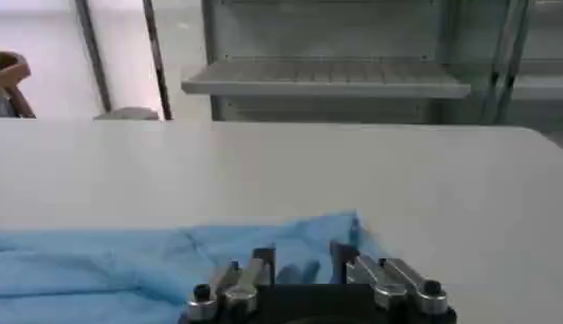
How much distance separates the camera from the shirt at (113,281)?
274 mm.

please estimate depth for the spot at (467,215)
340 mm.

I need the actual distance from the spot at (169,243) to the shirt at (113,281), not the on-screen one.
57 mm.

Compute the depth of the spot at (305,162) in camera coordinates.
463 mm.

